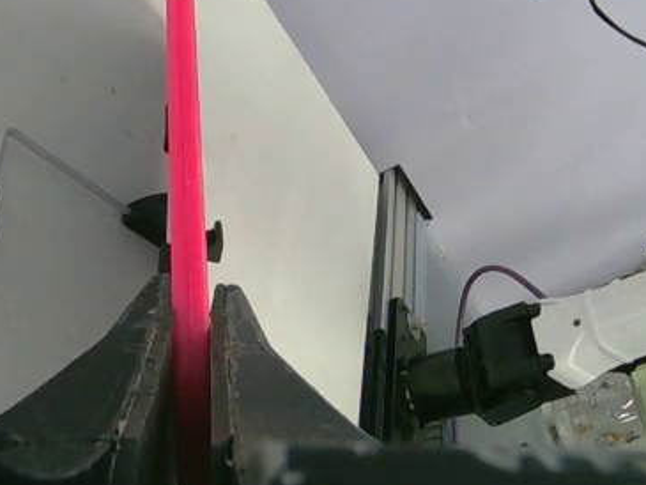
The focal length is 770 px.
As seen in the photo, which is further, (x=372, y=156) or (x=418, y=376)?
(x=372, y=156)

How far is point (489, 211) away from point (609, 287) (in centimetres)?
36.9

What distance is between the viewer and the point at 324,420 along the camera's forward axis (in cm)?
8.2

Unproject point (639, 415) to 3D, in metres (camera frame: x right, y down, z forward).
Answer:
(0.436, 0.239, 1.137)

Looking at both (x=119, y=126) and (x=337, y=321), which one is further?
(x=337, y=321)

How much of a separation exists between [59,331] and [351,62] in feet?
1.85

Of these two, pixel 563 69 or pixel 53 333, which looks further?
pixel 563 69

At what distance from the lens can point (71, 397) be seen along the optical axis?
0.09 meters

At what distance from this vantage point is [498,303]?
1090 mm

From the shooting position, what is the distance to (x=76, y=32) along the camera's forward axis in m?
0.47

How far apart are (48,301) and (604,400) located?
0.96 meters

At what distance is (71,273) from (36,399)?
329 mm

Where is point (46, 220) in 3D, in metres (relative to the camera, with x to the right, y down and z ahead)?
(-0.147, -0.012, 0.392)

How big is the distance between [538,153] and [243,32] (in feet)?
1.35

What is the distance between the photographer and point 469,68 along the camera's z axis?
0.86 meters

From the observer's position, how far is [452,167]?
952mm

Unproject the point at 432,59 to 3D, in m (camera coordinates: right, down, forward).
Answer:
(0.118, -0.201, 0.850)

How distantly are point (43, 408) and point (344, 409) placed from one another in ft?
1.85

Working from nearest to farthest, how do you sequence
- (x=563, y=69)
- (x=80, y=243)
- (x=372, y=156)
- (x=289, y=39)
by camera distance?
(x=80, y=243) < (x=289, y=39) < (x=563, y=69) < (x=372, y=156)

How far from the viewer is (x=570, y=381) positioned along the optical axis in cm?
64.8

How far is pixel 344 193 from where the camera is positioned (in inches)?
30.85

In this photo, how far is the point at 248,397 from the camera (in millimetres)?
87

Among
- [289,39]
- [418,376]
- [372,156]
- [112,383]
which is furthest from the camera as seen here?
[372,156]
